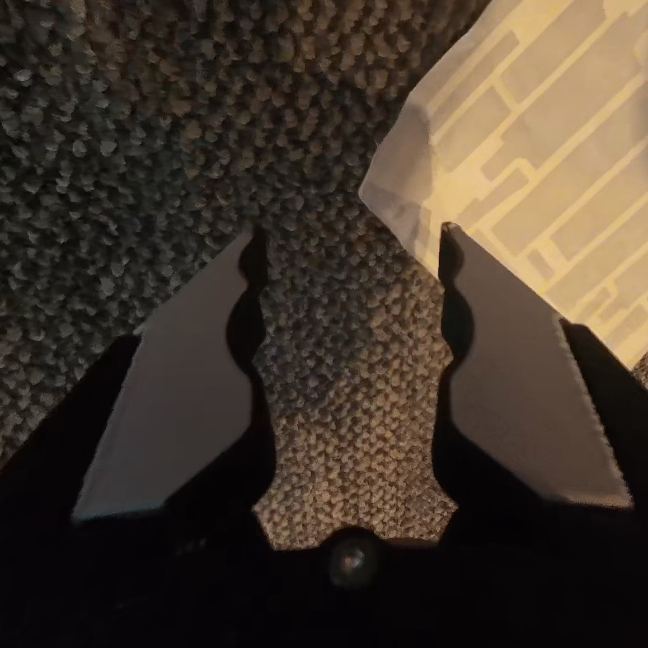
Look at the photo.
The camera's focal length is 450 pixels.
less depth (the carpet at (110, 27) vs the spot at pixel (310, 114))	The carpet at (110, 27)
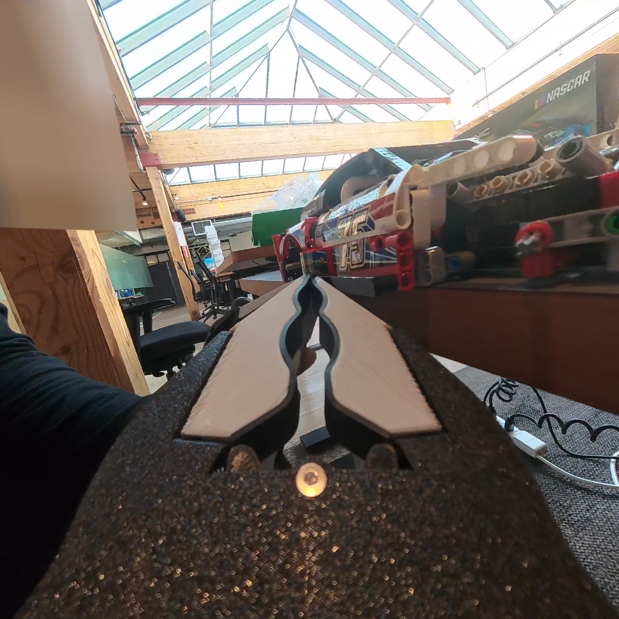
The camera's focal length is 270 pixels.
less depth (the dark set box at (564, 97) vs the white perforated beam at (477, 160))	The white perforated beam
